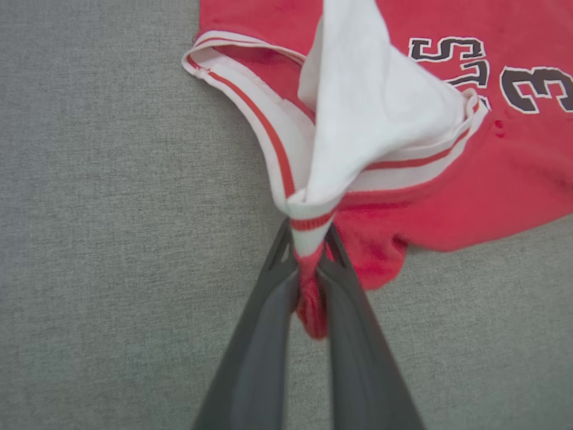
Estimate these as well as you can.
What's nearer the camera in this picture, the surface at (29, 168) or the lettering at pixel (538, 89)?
The surface at (29, 168)
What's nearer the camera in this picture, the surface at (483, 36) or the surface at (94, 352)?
The surface at (94, 352)
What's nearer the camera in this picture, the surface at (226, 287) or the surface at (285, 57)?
The surface at (226, 287)
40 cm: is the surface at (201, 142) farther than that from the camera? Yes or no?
No
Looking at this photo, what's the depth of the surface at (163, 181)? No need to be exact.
16 cm
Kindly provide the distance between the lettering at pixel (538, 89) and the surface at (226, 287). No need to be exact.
27 cm
